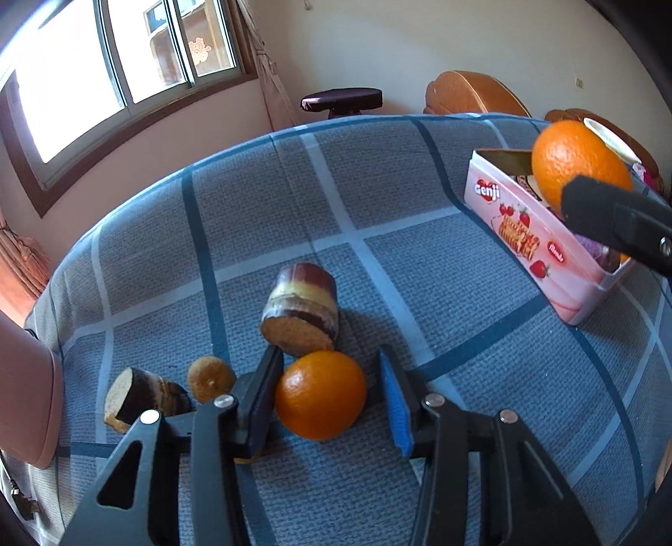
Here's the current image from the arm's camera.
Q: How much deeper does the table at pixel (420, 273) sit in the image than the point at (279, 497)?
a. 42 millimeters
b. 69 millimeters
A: b
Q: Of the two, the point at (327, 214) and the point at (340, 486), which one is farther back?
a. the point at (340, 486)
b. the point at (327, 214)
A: b
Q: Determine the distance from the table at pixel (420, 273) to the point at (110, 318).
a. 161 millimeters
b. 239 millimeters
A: b
